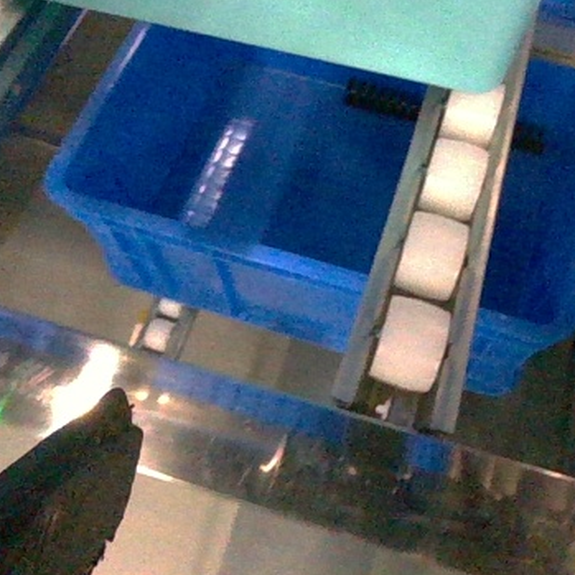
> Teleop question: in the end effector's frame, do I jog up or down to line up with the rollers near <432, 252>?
Down
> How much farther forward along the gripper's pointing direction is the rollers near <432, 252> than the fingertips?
~5.3 in
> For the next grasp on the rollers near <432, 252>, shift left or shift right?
Right
